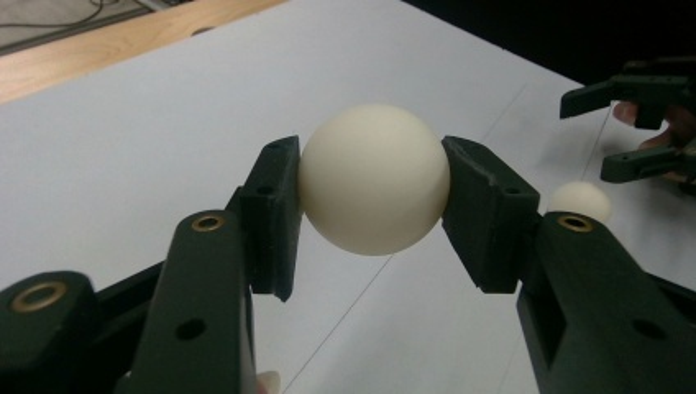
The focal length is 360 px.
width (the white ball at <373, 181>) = 4.4 cm.
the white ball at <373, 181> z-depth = 9.7 cm.
